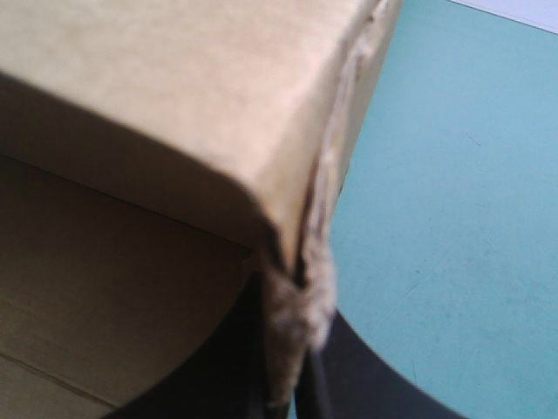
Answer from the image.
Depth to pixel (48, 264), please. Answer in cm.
23.2 centimeters
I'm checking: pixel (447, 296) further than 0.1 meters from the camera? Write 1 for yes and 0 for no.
1
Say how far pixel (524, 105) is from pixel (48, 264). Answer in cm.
35.7 centimeters
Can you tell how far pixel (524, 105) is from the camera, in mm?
348 millimeters
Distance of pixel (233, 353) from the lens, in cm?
7.8 centimeters
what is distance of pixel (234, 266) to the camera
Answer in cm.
23.8 centimeters
